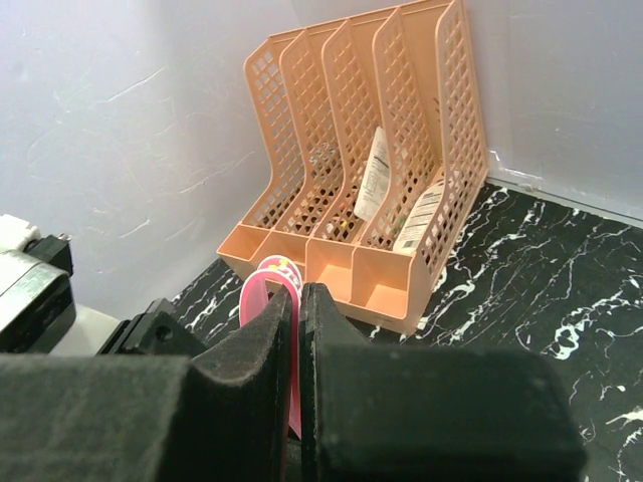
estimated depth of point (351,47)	22 inches
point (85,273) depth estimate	27 inches
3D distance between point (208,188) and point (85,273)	10 inches
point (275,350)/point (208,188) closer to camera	Point (275,350)
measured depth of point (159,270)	30 inches
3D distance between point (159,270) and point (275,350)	29 inches
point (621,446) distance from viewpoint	14 inches
